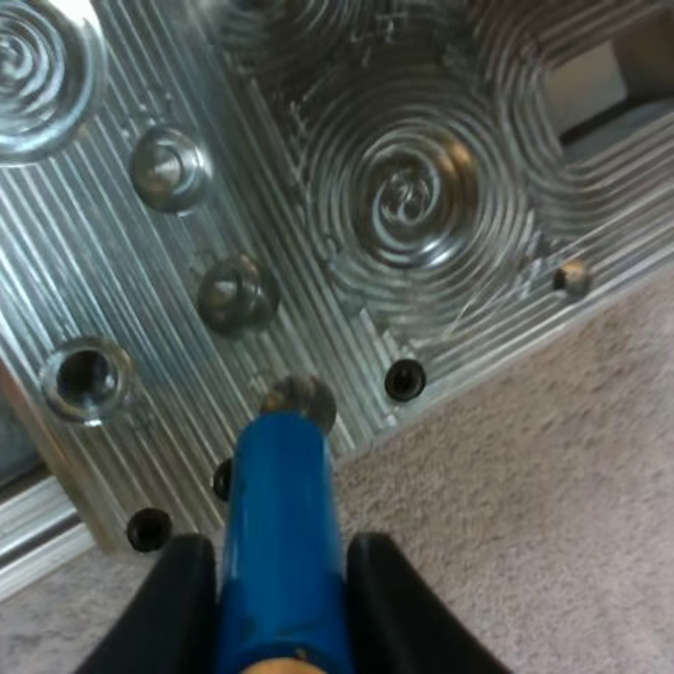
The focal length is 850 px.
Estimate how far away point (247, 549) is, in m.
0.11
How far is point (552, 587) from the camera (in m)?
0.29
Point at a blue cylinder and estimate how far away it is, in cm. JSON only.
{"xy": [282, 610], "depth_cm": 9.6}
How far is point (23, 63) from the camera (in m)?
0.17
